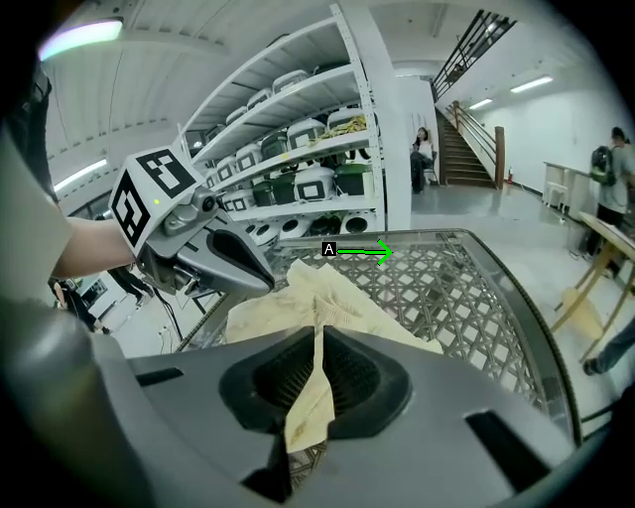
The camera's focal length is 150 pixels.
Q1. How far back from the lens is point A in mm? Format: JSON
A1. {"value_mm": 349}

